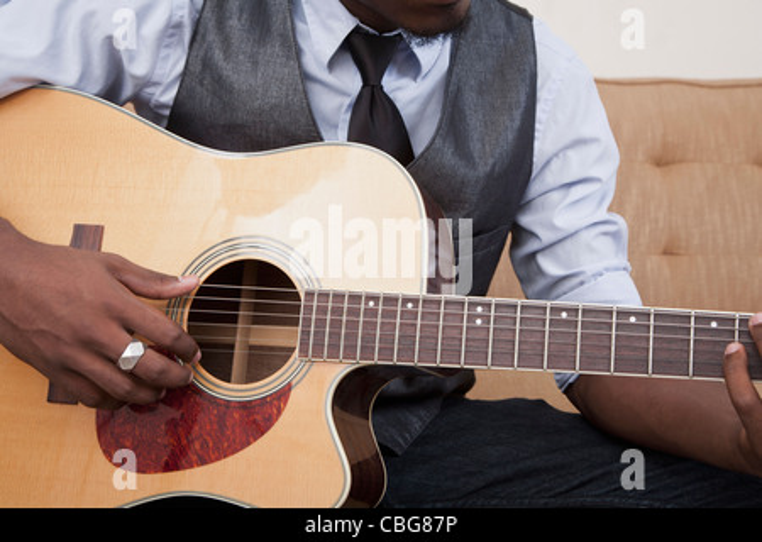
> Along whichever side is longest, how long is the fret at [505, 334] (centimetres)? Use a full sentence.
The longest visible dimension of the fret at [505, 334] is 5 centimetres.
> Which one is more in the foreground, the fret at [505, 334] or the tie knot? Use a full sentence.
Of the fret at [505, 334] and the tie knot, nearest the camera position is the fret.
> Would you say the guitar sound hole is wider than 4.7 centimetres?
Yep.
> Width across the tie knot, please. Use centimetres. Use a full sentence.
Edge to edge, the tie knot spans 4 centimetres.
